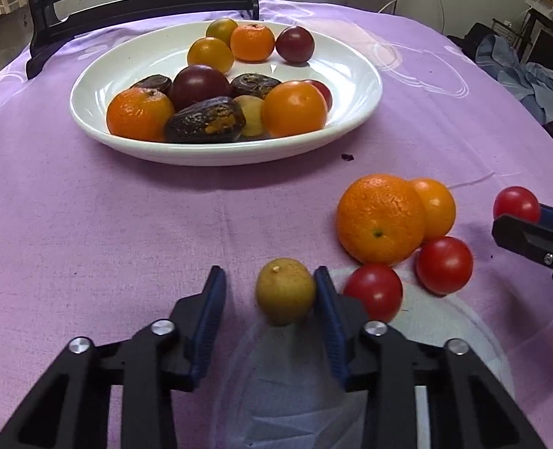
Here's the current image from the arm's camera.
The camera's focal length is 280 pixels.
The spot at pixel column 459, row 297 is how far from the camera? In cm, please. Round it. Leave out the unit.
13
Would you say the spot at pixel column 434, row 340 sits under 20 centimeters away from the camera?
yes
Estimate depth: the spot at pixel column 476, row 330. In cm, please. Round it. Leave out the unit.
12
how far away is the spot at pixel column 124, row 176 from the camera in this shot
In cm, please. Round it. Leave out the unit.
15
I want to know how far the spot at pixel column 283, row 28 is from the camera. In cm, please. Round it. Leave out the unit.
26
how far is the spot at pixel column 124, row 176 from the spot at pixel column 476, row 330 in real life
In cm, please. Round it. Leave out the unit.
22
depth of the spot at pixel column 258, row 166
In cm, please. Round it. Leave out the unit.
17
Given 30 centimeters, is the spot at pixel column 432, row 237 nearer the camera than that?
yes
